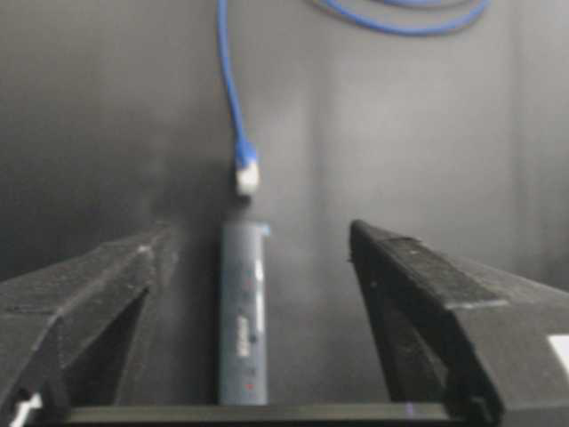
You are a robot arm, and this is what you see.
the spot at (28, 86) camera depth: 30.3 cm
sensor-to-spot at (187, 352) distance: 27.3 cm
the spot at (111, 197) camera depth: 29.6 cm
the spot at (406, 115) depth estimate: 32.7 cm
